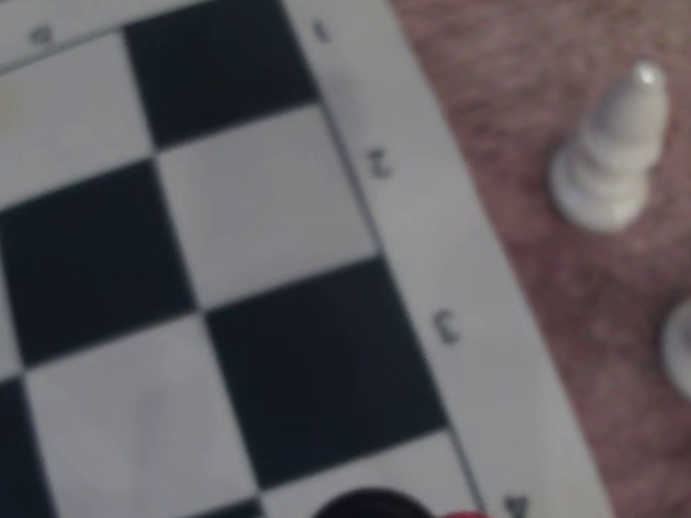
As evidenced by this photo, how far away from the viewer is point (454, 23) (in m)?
0.22

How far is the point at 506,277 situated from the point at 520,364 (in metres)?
0.02

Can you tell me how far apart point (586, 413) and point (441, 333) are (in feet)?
0.10

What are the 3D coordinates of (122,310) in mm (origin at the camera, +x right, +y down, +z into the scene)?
(-43, 10, 186)

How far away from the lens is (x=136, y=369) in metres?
0.18

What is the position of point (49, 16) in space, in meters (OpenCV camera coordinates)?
(-0.071, -0.060, 0.217)

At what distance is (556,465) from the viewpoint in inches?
6.83

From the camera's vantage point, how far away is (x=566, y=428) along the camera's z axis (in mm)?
176

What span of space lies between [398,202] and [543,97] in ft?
0.14

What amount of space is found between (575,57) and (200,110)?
8.6 cm

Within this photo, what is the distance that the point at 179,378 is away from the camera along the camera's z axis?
0.591 ft

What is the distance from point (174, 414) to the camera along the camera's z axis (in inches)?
6.97

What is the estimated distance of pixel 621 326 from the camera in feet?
0.61

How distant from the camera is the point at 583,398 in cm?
18.0

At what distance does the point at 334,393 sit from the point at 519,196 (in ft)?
0.19

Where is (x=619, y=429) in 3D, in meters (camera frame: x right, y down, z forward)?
(0.053, 0.032, 0.178)

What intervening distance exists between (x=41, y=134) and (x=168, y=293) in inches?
1.96

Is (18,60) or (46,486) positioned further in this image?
(18,60)

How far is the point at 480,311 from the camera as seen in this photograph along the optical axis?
0.611 ft
